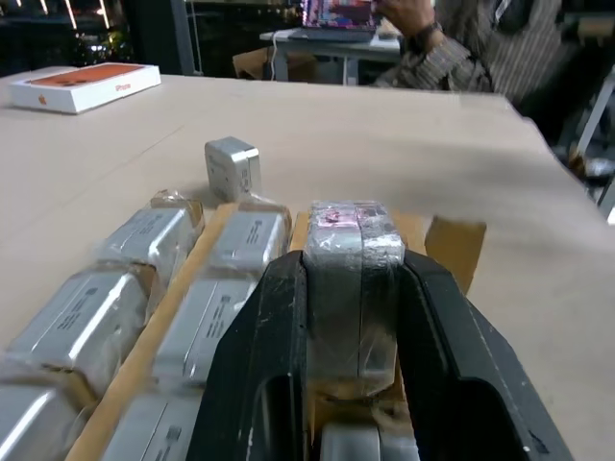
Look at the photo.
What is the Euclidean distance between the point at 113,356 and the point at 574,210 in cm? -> approximately 30.3 cm
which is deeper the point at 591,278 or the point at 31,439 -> the point at 591,278
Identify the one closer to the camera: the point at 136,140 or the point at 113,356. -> the point at 113,356
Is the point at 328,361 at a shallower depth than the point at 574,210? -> yes
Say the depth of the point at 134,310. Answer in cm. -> approximately 13.4 cm
